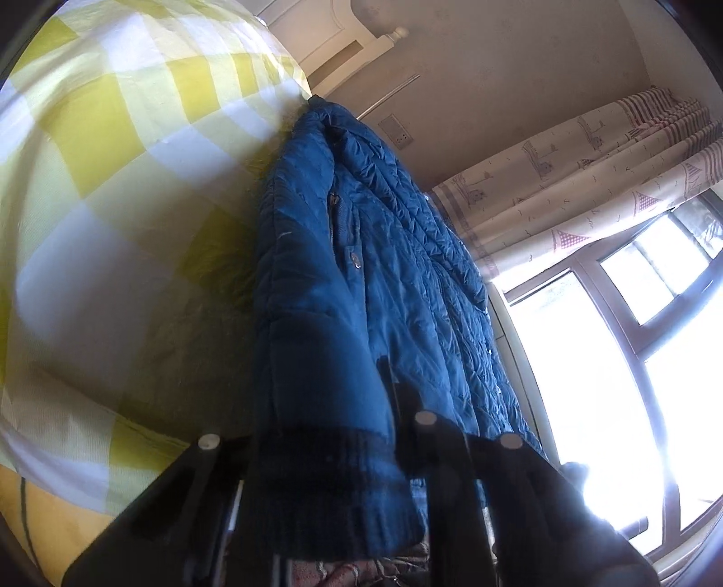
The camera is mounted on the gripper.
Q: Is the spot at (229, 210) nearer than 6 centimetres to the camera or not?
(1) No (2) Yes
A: (1)
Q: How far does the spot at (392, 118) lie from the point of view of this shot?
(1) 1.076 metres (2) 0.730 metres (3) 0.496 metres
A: (1)
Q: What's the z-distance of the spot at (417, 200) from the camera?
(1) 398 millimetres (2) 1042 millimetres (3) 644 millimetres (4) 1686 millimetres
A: (1)
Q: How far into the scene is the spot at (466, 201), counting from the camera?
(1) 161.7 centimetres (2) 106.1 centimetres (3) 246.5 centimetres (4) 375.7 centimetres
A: (2)
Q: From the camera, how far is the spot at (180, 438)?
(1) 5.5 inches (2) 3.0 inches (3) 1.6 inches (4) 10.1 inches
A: (2)
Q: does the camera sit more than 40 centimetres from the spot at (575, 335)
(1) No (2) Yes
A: (2)
